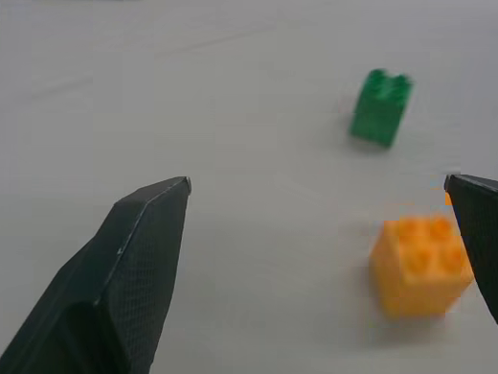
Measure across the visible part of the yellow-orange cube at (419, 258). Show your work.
Actual size ≈ 4.2 cm
Opposite edges: (417, 216), (424, 317)
Size in pixels = sqrt((424 - 417)^2 + (317 - 216)^2) = 101 px
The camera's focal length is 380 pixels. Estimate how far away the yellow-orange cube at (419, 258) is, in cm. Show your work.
Depth = focal length * actual size / size in pixels = 380 * 4.2 / 101 = 15.8 cm
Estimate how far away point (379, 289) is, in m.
0.165
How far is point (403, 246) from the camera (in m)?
0.152
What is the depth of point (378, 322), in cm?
15.5
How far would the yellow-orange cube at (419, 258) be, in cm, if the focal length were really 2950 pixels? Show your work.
Depth = focal length * actual size / size in pixels = 2950 * 4.2 / 101 = 122.7 cm
